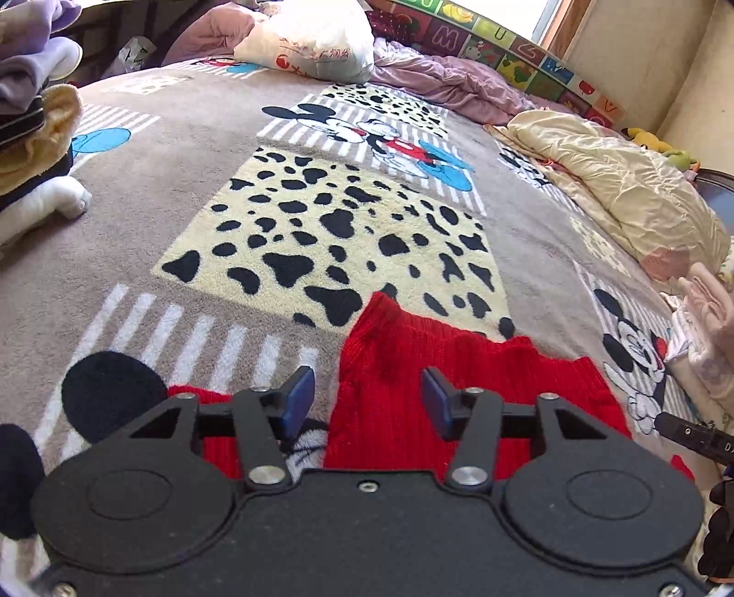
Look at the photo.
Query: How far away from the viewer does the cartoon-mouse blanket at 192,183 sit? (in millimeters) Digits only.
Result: 299
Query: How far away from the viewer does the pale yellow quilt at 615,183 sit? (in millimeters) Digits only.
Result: 675
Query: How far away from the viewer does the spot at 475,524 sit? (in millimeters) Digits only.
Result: 47
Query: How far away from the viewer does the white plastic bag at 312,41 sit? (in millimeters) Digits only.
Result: 668
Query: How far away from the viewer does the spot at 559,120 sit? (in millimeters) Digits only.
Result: 817
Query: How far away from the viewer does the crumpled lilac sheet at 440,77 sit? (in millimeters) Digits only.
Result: 933
